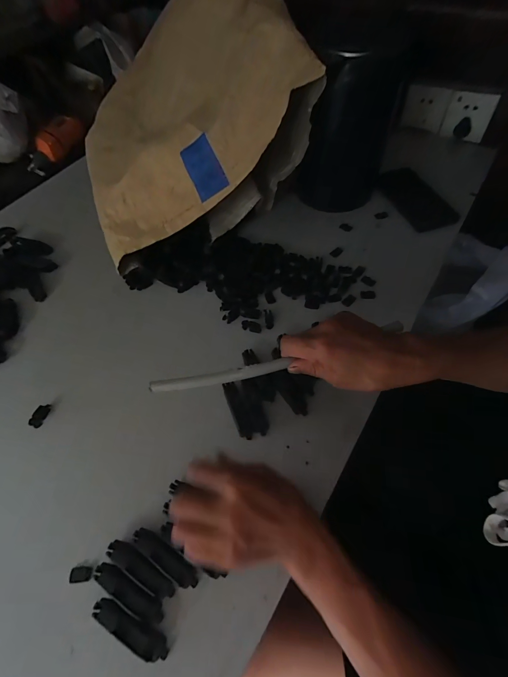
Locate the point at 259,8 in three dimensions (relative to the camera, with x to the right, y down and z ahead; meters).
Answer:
(0.008, -0.482, 0.468)

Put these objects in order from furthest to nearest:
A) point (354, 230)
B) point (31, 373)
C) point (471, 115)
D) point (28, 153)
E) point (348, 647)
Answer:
point (28, 153) → point (471, 115) → point (354, 230) → point (31, 373) → point (348, 647)

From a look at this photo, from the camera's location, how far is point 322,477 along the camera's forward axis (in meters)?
0.36

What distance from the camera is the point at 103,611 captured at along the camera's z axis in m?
0.31

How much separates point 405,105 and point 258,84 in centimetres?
42.2

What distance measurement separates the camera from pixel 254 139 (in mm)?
451

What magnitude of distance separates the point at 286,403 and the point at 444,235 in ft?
1.30

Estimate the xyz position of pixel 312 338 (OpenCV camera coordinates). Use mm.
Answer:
(55, 0, 307)

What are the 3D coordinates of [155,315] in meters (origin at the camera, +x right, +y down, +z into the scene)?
(-0.146, -0.034, 0.490)

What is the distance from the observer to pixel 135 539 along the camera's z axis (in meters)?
0.34

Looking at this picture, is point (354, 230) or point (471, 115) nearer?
point (354, 230)

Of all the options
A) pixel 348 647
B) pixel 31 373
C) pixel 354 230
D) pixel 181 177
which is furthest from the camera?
pixel 354 230

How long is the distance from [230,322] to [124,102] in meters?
0.69

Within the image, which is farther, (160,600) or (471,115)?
(471,115)

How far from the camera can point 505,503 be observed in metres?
0.28

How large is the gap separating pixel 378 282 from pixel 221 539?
0.40 m

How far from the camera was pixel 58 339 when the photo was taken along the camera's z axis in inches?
19.25

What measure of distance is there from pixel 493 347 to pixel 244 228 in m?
0.41

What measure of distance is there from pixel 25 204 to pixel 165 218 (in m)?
0.38

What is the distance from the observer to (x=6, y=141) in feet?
4.75

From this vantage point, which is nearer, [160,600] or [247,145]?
[160,600]

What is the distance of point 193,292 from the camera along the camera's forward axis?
0.52m

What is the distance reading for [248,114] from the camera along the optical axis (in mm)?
443
